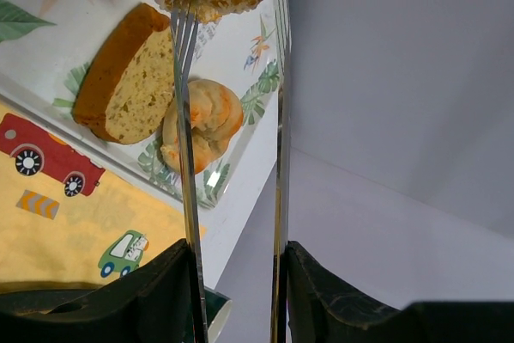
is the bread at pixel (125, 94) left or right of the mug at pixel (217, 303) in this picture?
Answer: Left
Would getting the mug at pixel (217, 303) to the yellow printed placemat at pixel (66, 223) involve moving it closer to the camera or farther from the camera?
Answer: Closer
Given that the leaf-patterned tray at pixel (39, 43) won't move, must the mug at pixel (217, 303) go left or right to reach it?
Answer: Left
